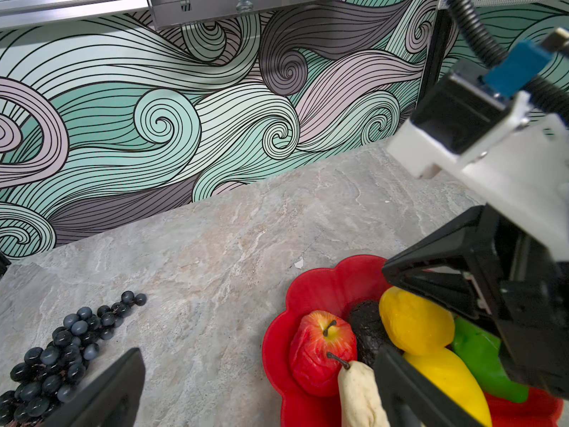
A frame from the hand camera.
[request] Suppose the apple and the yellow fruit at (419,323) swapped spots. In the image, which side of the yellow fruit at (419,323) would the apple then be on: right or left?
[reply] Right
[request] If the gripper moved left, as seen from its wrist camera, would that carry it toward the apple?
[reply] No
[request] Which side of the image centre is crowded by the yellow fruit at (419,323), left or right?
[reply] Right
